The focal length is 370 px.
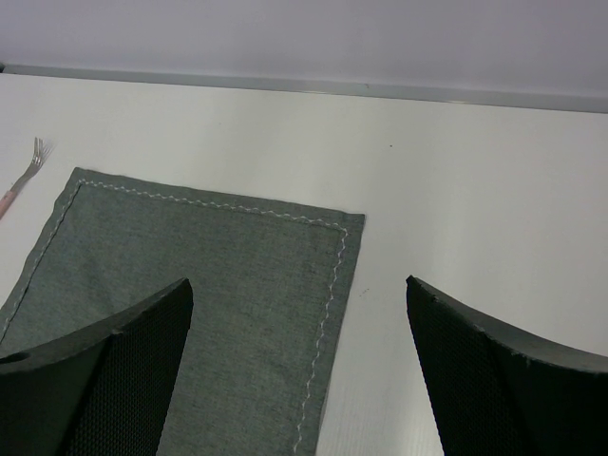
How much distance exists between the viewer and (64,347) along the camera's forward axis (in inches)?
3.15

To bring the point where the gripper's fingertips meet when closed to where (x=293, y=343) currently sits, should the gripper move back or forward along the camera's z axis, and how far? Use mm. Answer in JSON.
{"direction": "forward", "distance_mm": 283}

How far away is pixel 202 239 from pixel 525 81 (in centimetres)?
46.9

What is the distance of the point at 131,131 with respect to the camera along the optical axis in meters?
0.604

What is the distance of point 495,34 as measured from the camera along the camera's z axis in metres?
0.423

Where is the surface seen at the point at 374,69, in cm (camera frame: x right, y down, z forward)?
(10.3, -22.4, 52.1)

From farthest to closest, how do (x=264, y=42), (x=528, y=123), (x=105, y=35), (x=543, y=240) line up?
1. (x=105, y=35)
2. (x=264, y=42)
3. (x=528, y=123)
4. (x=543, y=240)

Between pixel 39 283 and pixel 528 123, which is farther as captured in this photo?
pixel 39 283

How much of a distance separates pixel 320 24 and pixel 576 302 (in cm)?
44.0

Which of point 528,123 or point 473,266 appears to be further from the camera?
point 528,123

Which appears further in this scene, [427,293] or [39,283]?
[39,283]

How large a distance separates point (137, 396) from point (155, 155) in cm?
53.7

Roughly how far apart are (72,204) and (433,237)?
0.532 m

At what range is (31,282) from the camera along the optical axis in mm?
536

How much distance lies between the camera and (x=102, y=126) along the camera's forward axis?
623mm

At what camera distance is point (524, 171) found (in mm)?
449

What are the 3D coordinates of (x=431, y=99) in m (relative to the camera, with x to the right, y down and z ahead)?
(0.181, -0.181, 0.515)

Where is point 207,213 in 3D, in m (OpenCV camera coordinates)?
(-0.131, -0.022, 0.518)

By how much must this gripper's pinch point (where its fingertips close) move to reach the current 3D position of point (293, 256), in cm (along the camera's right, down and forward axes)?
(-0.9, 1.3, 32.0)

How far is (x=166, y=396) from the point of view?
0.118 meters

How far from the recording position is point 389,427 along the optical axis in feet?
1.254

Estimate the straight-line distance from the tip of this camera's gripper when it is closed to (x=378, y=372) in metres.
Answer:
0.300

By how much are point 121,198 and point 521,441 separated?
0.586m

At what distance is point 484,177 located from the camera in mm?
457

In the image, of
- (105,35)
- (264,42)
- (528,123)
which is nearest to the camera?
(528,123)

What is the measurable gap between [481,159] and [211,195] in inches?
14.23

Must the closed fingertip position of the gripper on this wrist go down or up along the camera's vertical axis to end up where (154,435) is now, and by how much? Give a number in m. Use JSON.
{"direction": "down", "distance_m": 0.041}
